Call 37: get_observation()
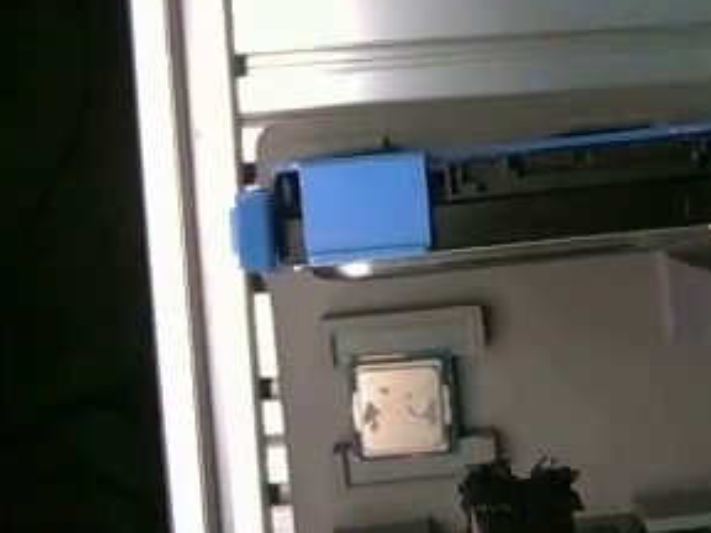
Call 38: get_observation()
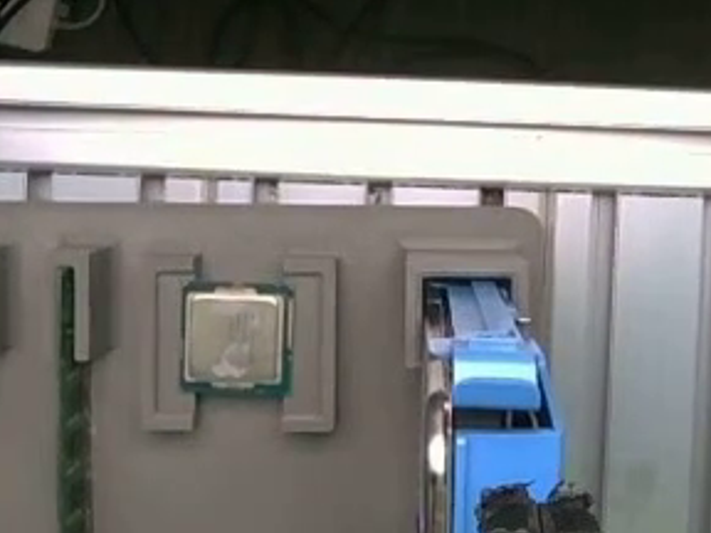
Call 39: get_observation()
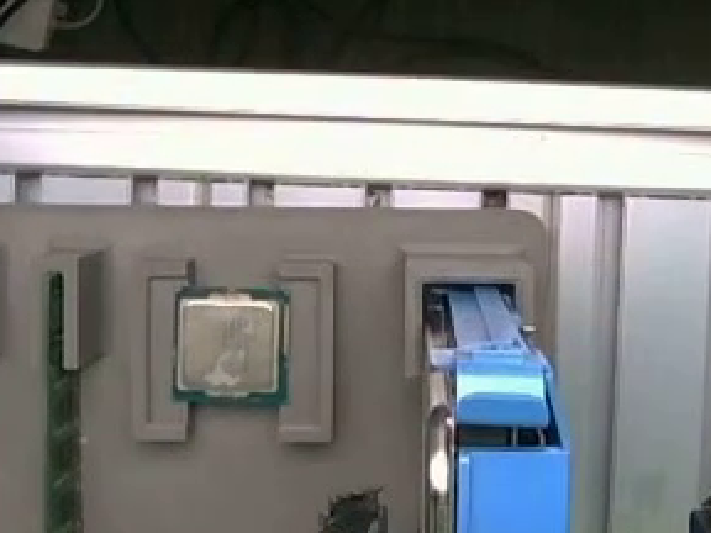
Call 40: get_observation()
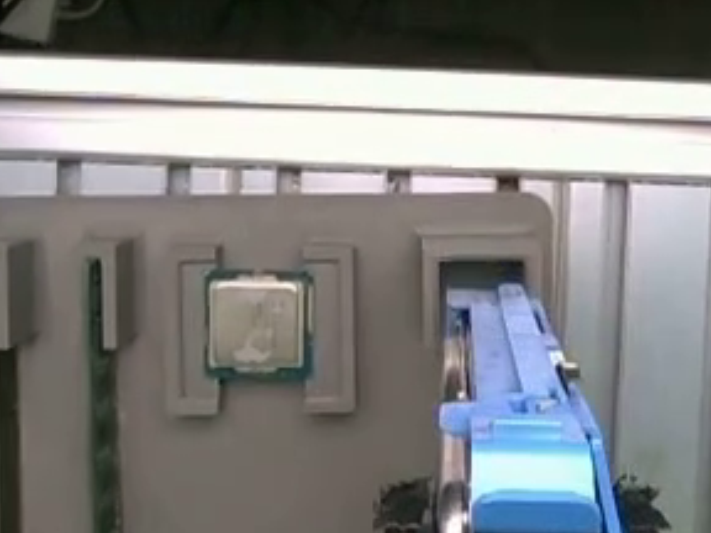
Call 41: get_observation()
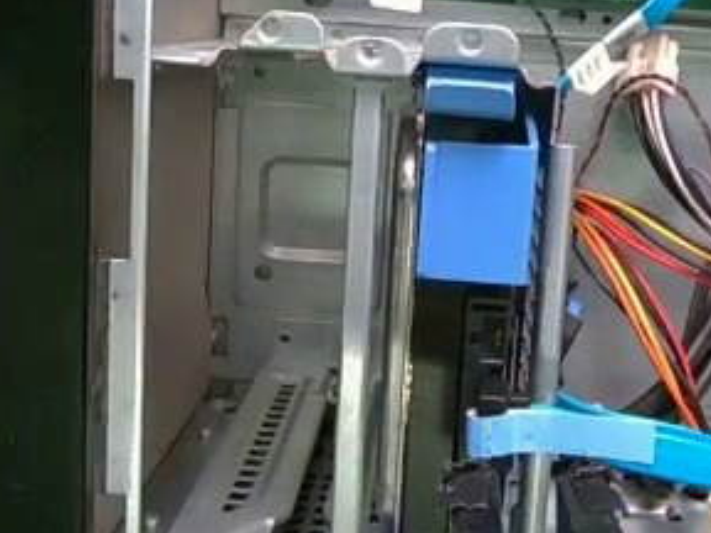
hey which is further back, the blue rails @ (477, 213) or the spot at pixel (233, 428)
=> spot at pixel (233, 428)
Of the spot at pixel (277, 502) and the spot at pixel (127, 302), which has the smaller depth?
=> spot at pixel (127, 302)
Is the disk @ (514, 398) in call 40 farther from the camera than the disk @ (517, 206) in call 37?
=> No
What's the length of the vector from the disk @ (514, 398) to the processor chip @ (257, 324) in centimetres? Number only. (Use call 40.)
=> 18.9
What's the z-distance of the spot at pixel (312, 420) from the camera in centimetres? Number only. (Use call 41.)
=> 30.7
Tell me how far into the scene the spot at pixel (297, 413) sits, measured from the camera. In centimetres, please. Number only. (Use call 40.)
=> 35.4
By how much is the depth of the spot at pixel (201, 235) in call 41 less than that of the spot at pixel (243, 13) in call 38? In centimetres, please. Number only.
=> 80.6
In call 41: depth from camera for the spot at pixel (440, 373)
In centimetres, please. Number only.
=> 19.5
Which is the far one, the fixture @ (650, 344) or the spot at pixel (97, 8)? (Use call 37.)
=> spot at pixel (97, 8)
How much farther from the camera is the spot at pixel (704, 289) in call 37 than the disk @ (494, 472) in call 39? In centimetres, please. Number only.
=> 12.9
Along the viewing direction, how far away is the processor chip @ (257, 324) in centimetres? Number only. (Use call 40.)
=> 34.0
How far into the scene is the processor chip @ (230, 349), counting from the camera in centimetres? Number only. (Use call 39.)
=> 32.1
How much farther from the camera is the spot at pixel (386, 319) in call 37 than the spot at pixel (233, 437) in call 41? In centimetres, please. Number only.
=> 5.0
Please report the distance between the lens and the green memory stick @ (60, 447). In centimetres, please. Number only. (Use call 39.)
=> 32.3
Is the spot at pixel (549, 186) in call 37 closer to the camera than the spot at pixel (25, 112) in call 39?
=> Yes
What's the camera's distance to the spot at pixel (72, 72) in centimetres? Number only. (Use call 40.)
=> 35.2
